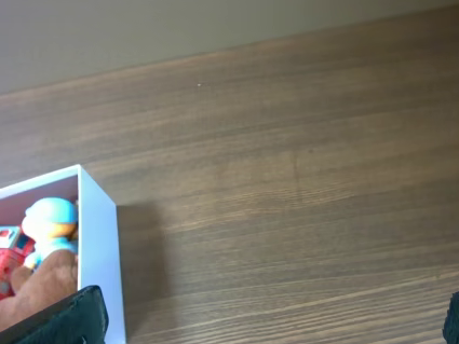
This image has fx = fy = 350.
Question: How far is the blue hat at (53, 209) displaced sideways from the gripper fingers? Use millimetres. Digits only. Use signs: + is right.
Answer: -257

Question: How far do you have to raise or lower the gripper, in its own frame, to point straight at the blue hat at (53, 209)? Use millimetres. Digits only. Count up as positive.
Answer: -125

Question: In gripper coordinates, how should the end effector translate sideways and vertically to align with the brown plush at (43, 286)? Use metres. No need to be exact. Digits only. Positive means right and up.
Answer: (-0.23, -0.16)

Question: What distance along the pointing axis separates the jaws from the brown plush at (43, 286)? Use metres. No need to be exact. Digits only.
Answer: 0.18

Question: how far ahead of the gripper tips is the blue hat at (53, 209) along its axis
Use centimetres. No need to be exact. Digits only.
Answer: 26

